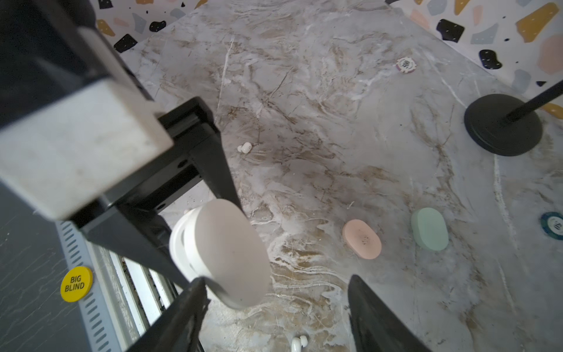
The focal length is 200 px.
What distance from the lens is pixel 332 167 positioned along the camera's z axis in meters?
0.364

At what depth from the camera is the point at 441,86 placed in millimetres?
400

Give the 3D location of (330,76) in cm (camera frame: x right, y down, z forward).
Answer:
(11.5, -19.9, 42.9)

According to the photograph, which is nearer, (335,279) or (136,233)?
(136,233)

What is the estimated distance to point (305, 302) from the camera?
11.78 inches

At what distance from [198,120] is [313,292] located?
0.288 metres

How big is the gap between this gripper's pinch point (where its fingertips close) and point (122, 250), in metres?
0.085

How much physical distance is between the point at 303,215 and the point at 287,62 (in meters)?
0.326

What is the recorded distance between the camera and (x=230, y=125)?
0.408 meters

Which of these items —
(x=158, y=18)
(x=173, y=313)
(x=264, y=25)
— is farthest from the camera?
(x=158, y=18)

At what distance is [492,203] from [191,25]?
28.99 inches

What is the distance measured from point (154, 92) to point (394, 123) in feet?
1.710

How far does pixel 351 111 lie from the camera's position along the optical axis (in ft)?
1.305

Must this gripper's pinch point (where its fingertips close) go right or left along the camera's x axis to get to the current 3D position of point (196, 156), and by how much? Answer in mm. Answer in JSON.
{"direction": "left", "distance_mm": 48}

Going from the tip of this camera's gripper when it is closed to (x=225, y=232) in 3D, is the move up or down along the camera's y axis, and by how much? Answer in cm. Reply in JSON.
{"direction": "up", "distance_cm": 1.9}

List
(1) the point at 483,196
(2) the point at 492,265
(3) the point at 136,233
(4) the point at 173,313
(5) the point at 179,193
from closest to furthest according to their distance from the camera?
(4) the point at 173,313, (3) the point at 136,233, (5) the point at 179,193, (2) the point at 492,265, (1) the point at 483,196

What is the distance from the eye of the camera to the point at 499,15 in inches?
14.52

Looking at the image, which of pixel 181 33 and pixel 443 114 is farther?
pixel 181 33

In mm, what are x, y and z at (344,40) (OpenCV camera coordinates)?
(156, -290, 458)

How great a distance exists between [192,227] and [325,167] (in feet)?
0.965

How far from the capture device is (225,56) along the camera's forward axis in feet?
1.544

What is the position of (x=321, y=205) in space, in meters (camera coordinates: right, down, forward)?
(0.077, 0.051, 0.344)

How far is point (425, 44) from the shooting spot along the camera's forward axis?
0.437 metres

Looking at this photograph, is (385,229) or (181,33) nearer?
(385,229)

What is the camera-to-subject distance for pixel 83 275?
0.329 metres

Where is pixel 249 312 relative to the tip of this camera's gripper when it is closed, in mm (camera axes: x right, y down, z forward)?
(-41, 147, 206)

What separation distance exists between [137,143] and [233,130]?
0.366 metres
